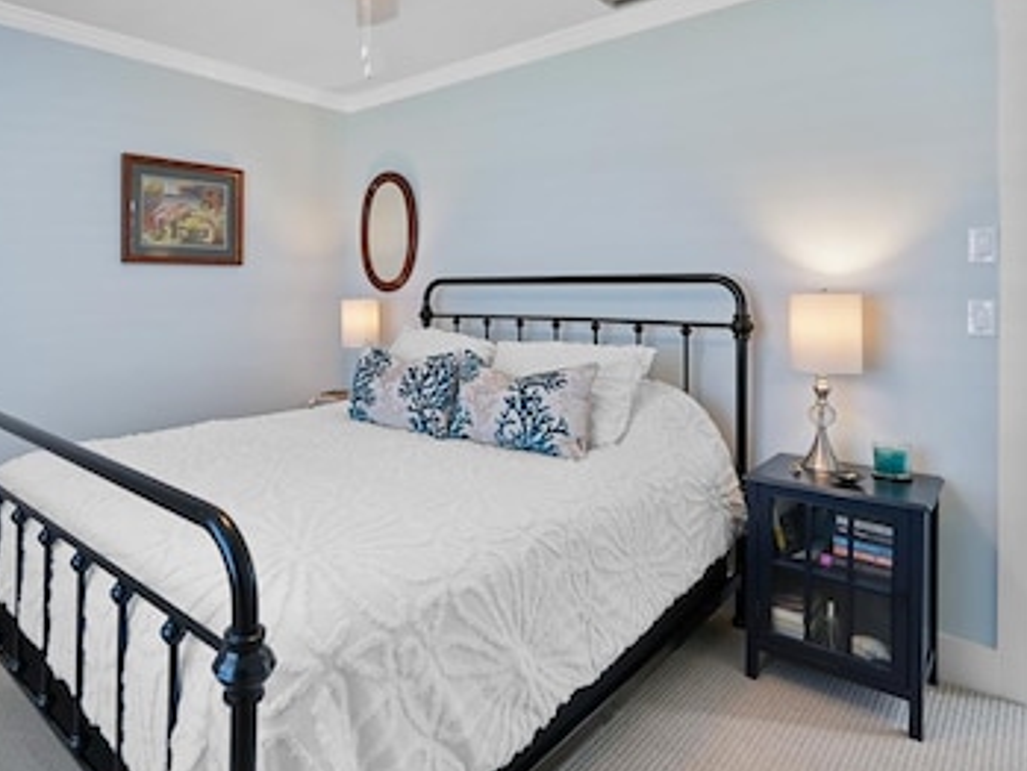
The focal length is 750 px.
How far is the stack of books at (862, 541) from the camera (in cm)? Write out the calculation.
Edges: (831, 537), (893, 552)
True size ~ 19.2 cm
Size in pixels = sqrt((893 - 831)**2 + (552 - 537)**2) = 64 px
Distance from the camera = focal length * true size / size in pixels = 750 * 19.2 / 64 = 225.0 cm
